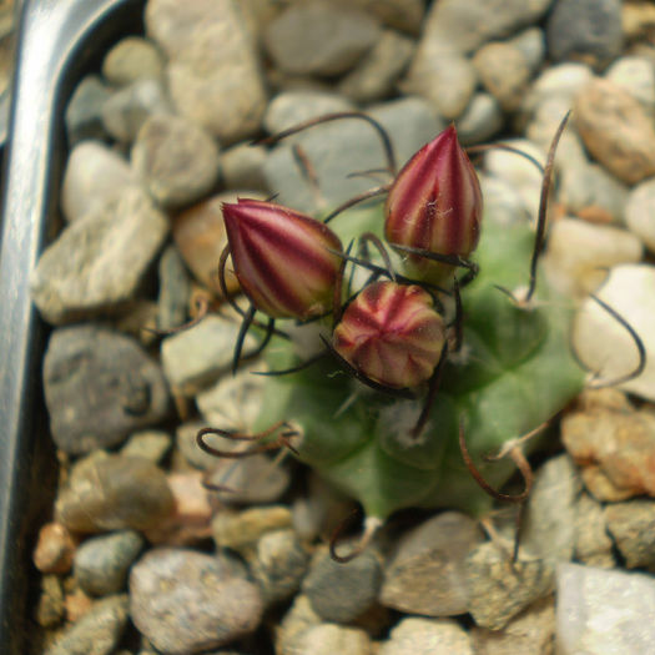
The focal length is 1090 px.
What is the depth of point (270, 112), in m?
0.119
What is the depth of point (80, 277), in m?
0.104
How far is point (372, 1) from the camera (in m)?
0.121
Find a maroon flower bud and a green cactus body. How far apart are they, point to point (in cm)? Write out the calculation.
Maroon flower bud: pixel (436, 203), depth ≈ 7.6 cm
Green cactus body: pixel (469, 393), depth ≈ 8.9 cm
Gap in the image plane ≈ 1.4 cm
Depth gap = 8.9 - 7.6 = 1.3 cm
Straight-line distance = sqrt(gap in the image plane^2 + depth gap^2) = sqrt(1.4^2 + 1.3^2) = 1.9 cm
